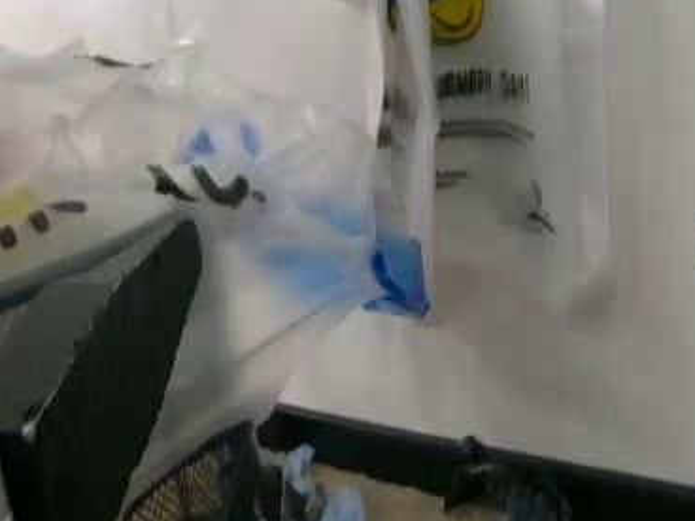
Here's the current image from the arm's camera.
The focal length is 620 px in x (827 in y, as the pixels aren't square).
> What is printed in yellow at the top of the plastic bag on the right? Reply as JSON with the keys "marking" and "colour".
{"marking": "part of a round smiley face", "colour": "yellow"}
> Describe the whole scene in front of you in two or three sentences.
Thin, see-through plastic bags fill the left and upper part of the view, one of them crumpled with blue patches showing and another hanging against a pale background. A black, rough-edged piece juts up at the lower left. Along the bottom there is a dark edge with a black mesh-like item and some pale blue and dark items near it.
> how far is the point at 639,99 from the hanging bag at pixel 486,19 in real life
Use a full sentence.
The distance of the hanging bag at pixel 486,19 from the point at 639,99 is about 121 millimetres.
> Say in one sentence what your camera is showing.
Translucent plastic bags with printed markings are in front of a pale surface, with dark objects along the bottom and a black, flat-faced piece at the lower left.
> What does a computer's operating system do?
It manages the computer's hardware and lets other programs run on it.
